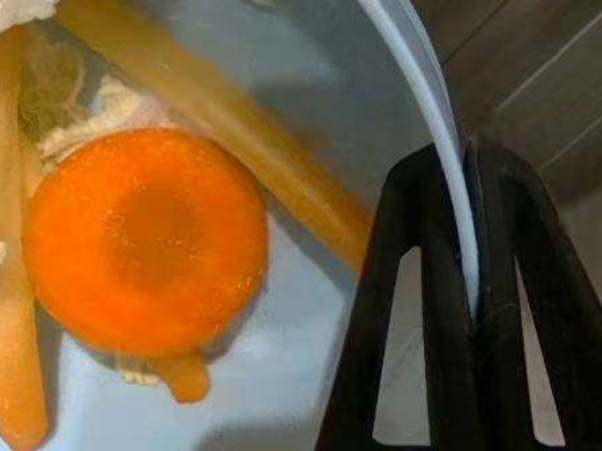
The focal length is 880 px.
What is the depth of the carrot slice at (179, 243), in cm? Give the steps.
Physical span ≈ 4.4 cm
Opposite edges: (24, 243), (266, 243)
Apparent span = 266 - 24 = 242 px
Distance from the camera = focal length × physical span / apparent span = 880 × 4.4 / 242 = 16.0 cm
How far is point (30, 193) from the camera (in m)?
0.163
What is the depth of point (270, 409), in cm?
18.1
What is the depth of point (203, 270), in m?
0.167
